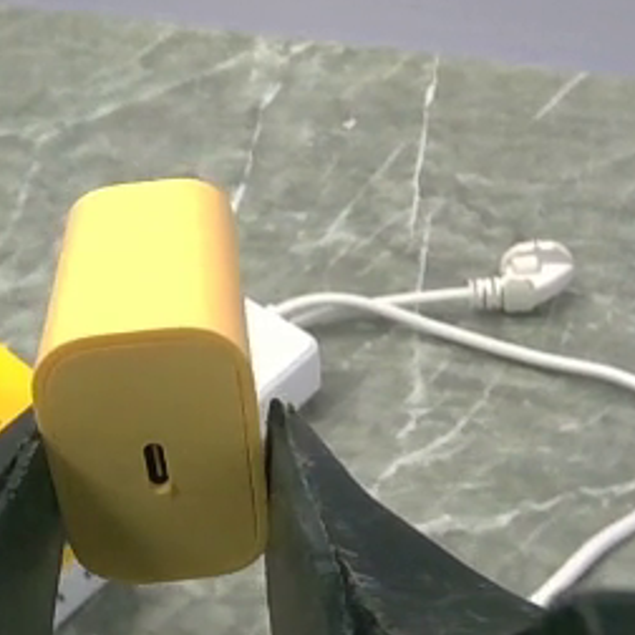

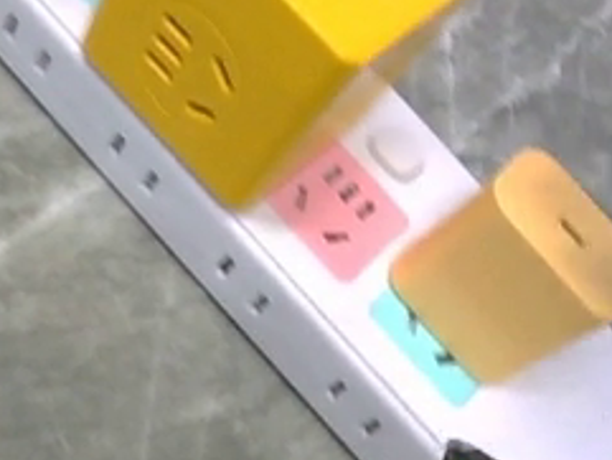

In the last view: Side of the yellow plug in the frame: right.
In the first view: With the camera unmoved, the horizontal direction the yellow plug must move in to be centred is right.
